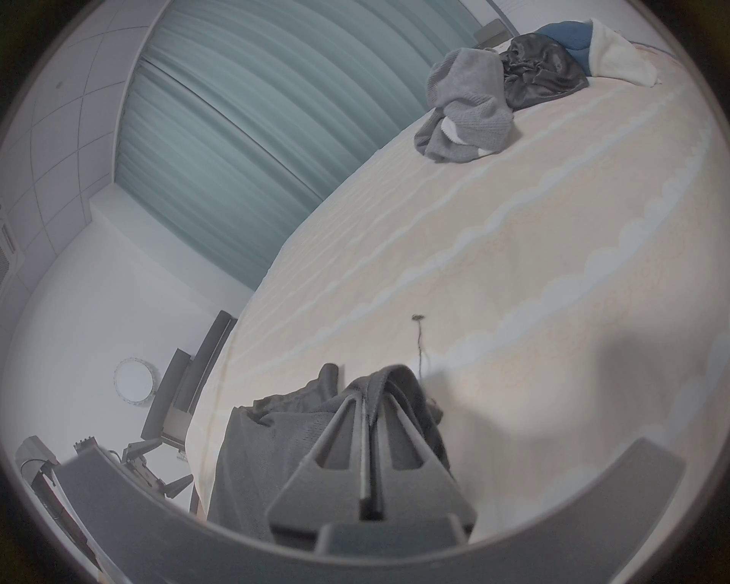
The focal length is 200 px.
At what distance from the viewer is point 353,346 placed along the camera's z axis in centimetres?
16.0

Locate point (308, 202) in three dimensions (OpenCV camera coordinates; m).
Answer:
(-0.451, -0.715, 1.458)

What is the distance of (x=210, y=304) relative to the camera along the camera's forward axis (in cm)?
196.1

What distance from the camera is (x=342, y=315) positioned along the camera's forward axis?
20.0cm

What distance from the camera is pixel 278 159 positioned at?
121.3cm

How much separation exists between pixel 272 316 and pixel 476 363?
0.42m

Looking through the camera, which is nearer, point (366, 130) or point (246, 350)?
point (246, 350)

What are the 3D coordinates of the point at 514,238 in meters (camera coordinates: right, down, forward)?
(0.094, -0.034, 0.104)

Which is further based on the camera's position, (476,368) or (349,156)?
(349,156)

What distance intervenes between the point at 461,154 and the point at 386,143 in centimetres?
122.1

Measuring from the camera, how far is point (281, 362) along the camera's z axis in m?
0.24

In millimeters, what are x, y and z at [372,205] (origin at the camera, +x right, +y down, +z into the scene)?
(15, -160, 342)

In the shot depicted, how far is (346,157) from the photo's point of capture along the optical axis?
1.19 meters

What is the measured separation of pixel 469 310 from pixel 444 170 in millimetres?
210

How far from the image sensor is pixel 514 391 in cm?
6.6

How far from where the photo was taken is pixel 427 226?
0.592 feet

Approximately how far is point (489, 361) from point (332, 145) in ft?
4.91

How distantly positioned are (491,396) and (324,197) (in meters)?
1.59

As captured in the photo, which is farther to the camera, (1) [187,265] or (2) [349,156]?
(1) [187,265]

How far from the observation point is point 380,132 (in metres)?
1.05

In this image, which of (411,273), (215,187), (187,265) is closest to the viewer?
(411,273)

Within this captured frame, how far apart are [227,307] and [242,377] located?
220.5cm

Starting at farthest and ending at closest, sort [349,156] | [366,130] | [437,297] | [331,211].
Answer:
[349,156] > [366,130] > [331,211] > [437,297]
